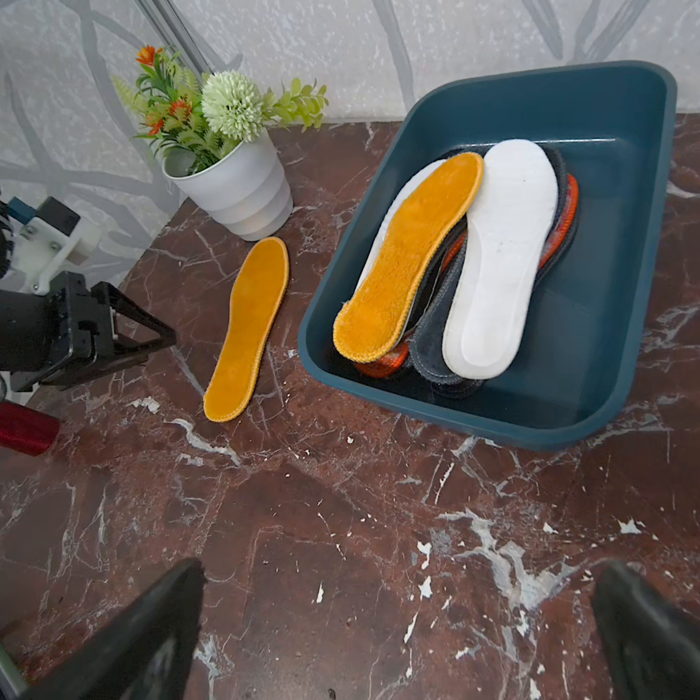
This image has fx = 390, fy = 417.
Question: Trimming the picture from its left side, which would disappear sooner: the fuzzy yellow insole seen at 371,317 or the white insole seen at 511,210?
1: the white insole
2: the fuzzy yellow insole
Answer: 2: the fuzzy yellow insole

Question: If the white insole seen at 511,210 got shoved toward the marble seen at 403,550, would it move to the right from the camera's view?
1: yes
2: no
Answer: 2: no

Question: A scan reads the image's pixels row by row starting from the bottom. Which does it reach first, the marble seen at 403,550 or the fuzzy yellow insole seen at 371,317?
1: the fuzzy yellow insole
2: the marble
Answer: 2: the marble

